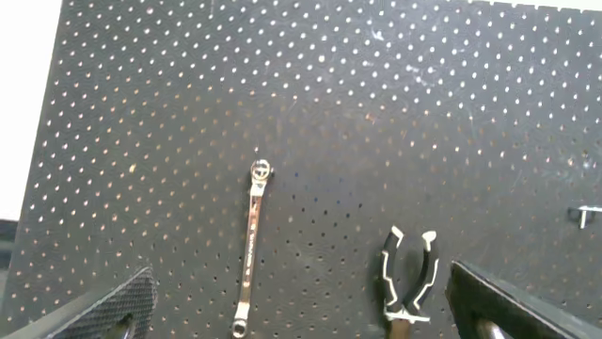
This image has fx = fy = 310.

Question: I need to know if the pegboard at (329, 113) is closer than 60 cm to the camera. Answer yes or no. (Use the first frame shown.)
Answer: Yes.

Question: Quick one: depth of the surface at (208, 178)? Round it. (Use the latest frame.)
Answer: 36 cm.

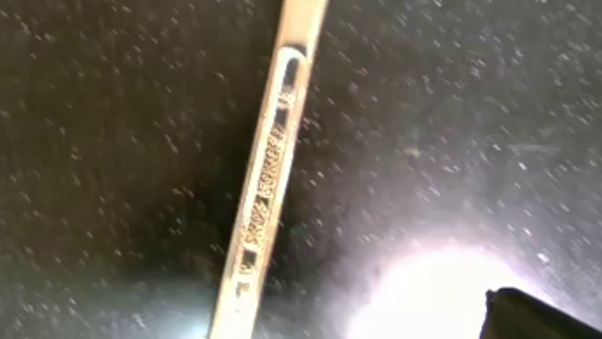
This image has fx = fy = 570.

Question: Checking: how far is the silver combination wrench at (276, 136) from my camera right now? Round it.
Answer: 17 cm.

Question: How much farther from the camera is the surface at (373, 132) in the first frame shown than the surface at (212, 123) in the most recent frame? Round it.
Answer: 18 cm.

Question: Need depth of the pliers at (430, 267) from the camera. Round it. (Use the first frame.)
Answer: 31 cm.

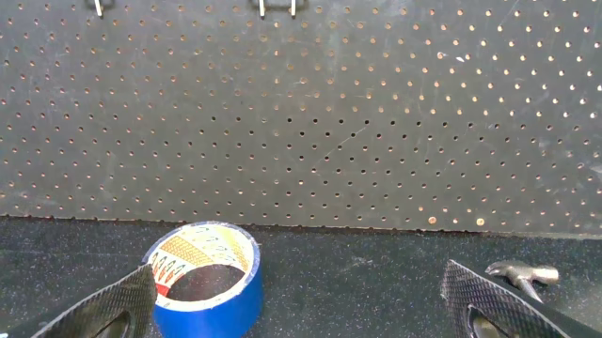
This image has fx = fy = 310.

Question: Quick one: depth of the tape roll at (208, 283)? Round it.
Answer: 28 cm.

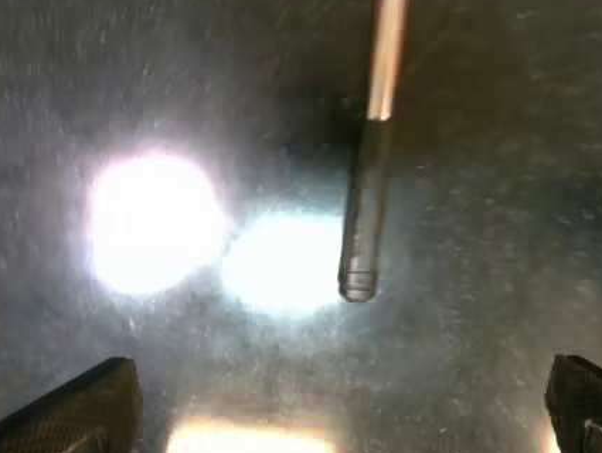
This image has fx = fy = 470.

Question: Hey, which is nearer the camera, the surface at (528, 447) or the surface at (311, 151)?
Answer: The surface at (311, 151).

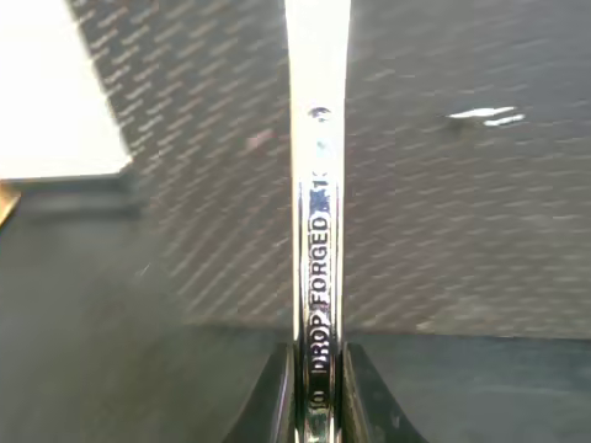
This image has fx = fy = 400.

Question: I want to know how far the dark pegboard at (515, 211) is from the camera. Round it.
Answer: 30 cm.

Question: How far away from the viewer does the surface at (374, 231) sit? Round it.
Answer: 34 cm.

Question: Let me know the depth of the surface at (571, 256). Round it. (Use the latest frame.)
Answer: 31 cm.

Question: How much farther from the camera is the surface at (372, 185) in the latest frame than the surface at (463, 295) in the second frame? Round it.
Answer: 12 cm.

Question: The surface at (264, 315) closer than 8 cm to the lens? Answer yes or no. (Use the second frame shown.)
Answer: No.

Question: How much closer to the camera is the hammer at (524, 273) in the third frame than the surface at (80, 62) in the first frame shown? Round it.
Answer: 11 cm.

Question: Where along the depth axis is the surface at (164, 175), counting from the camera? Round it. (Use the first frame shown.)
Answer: 36 cm.

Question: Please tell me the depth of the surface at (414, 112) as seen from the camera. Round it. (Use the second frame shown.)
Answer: 18 cm.

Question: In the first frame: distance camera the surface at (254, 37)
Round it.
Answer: 37 cm.

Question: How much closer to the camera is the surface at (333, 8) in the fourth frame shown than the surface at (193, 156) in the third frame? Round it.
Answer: 13 cm.

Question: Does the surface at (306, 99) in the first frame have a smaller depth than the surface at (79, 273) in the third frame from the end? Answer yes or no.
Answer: No.

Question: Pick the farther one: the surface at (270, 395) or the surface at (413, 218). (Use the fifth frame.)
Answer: The surface at (413, 218).

